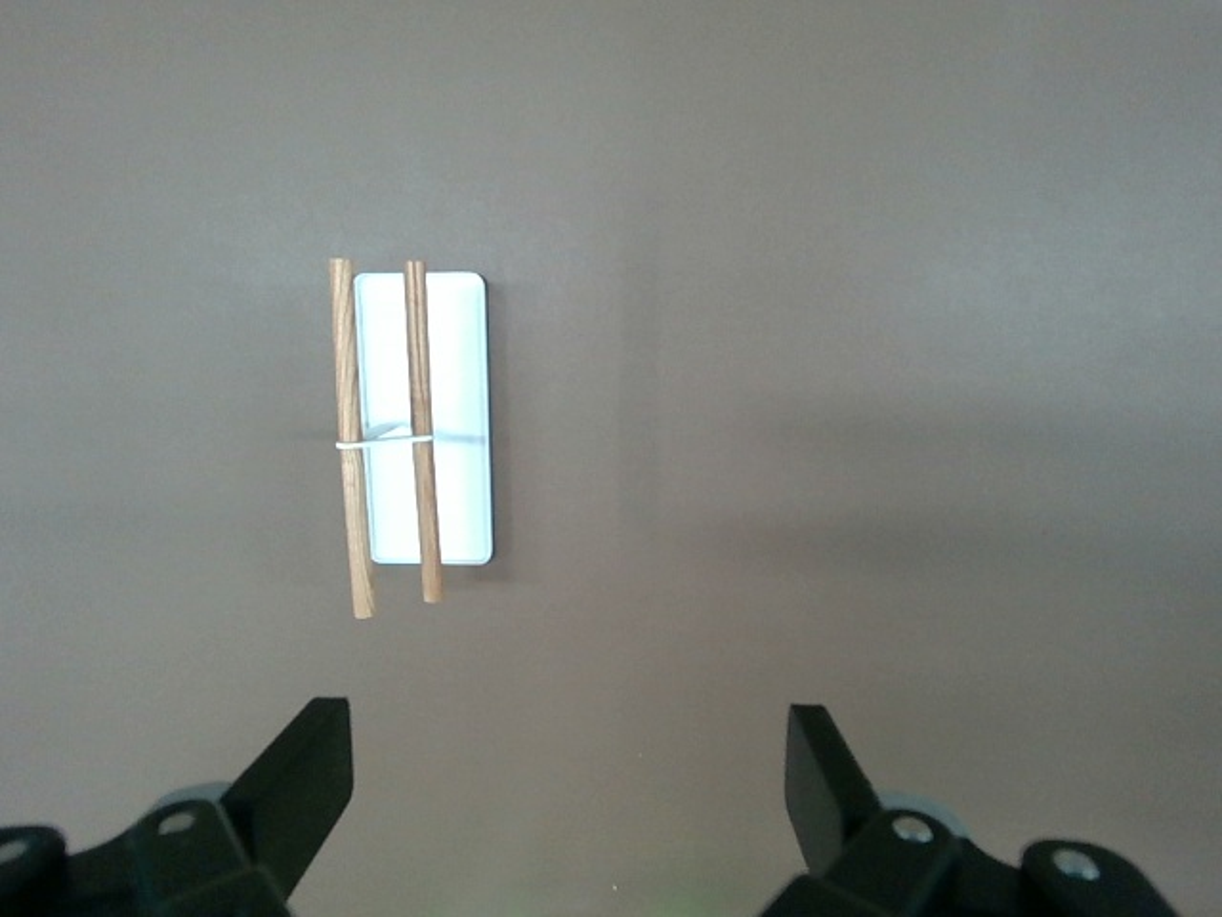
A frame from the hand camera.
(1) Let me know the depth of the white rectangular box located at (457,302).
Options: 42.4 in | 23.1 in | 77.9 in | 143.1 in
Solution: 23.1 in
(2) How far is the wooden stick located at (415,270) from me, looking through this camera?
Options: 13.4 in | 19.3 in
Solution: 19.3 in
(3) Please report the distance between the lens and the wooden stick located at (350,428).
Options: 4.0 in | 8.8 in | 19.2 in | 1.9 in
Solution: 19.2 in
